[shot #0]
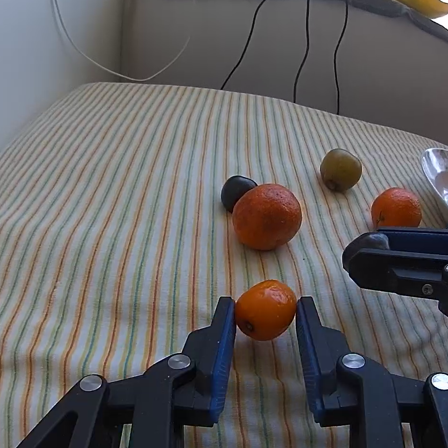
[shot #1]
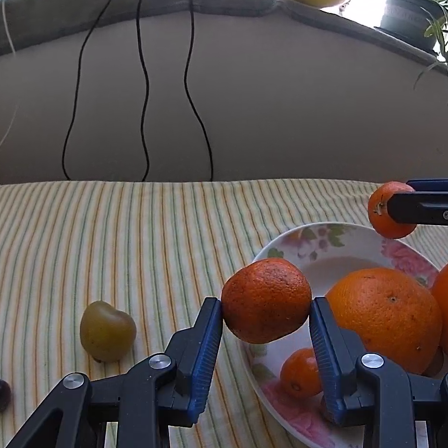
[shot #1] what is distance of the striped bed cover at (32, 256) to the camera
About 166 mm

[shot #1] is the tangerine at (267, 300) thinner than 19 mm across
No

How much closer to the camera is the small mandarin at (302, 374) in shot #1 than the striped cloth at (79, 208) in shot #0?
37 mm

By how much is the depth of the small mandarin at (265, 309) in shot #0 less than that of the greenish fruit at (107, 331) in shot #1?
21 mm

